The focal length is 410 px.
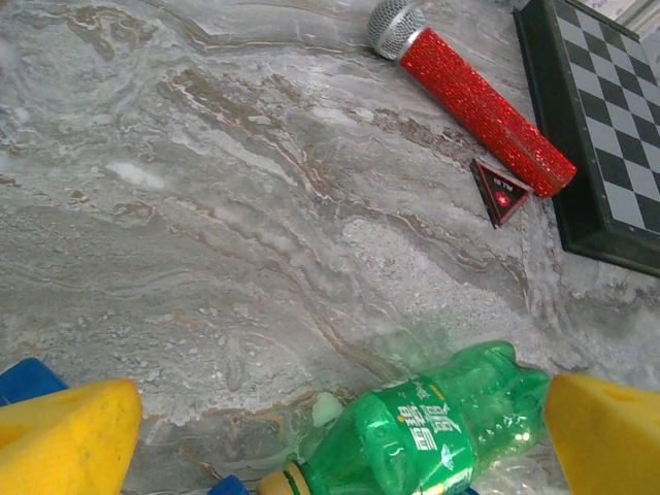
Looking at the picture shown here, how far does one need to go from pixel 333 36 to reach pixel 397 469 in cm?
34.7

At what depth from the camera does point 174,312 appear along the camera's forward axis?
0.725 feet

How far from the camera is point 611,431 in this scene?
7.2cm

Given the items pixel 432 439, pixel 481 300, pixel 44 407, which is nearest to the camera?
pixel 44 407

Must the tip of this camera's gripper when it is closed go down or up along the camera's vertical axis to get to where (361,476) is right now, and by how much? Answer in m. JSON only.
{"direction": "down", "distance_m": 0.067}

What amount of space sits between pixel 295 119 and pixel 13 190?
0.183 m

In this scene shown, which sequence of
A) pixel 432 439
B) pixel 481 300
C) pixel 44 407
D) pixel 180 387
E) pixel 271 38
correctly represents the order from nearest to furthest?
pixel 44 407, pixel 432 439, pixel 180 387, pixel 481 300, pixel 271 38

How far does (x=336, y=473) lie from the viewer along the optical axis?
0.596 feet

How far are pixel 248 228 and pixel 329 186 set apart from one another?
0.235 feet

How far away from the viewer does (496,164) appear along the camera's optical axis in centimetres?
38.0

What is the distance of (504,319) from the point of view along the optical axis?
0.309 m

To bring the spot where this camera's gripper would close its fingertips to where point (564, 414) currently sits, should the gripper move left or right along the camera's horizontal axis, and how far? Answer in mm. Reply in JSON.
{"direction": "right", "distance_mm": 48}

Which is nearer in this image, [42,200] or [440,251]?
[42,200]

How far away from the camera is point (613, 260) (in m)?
0.379

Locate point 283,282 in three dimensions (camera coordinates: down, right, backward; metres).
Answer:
(0.021, -0.032, -0.252)

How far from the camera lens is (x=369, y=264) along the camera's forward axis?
28.2cm

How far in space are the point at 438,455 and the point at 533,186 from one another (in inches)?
10.96

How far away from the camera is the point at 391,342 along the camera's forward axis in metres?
0.264

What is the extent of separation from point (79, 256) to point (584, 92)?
1.571 ft

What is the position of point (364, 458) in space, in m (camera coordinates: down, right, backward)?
(0.095, 0.013, -0.181)

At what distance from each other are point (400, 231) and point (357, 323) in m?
0.083

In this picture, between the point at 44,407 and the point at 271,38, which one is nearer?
the point at 44,407

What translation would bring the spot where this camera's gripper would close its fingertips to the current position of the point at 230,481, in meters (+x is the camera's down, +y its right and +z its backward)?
(0.064, -0.046, -0.078)

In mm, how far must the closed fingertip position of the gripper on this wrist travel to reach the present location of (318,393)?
148

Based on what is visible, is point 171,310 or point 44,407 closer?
point 44,407

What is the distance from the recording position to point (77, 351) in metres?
0.197

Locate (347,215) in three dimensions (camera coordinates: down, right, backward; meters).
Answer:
(-0.024, 0.009, -0.291)
